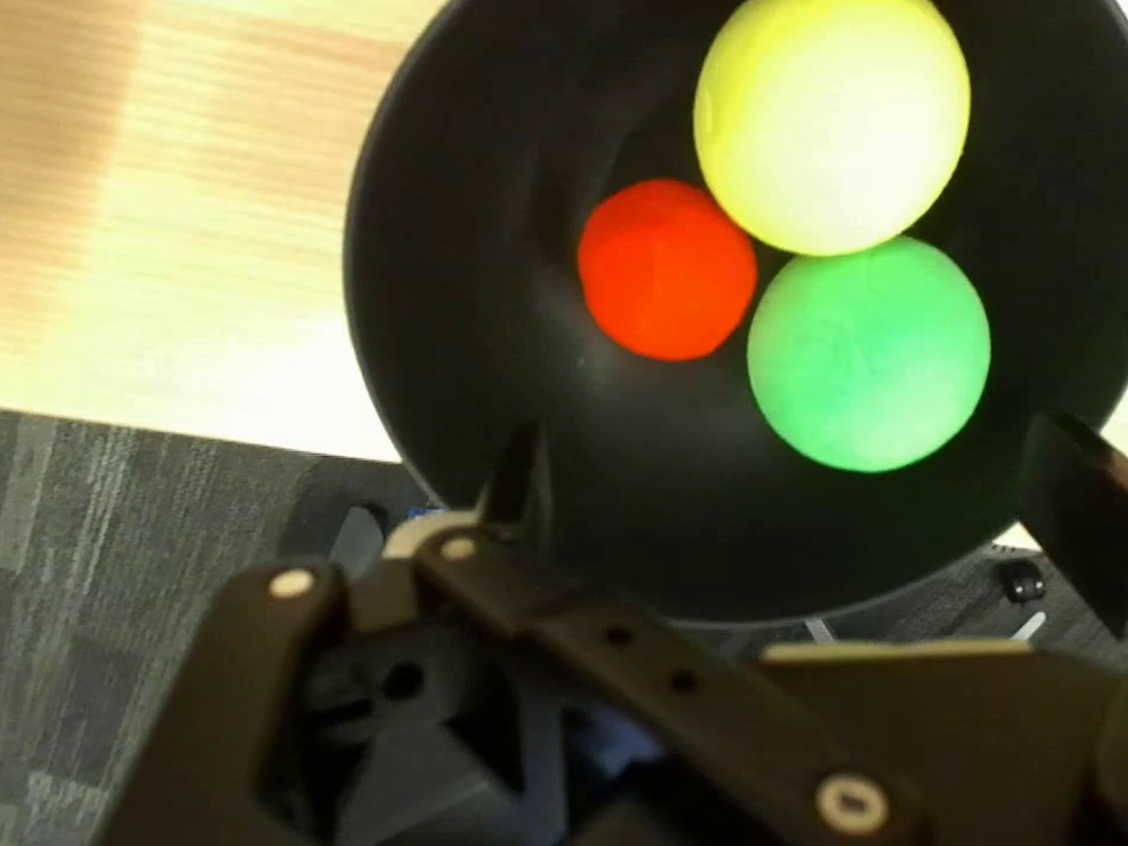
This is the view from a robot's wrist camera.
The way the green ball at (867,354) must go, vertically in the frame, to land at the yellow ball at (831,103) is up.
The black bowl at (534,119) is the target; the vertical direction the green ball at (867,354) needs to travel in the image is up.
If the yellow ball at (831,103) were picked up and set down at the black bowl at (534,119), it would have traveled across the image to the left.
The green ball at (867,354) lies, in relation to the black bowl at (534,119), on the right side of it in the image.
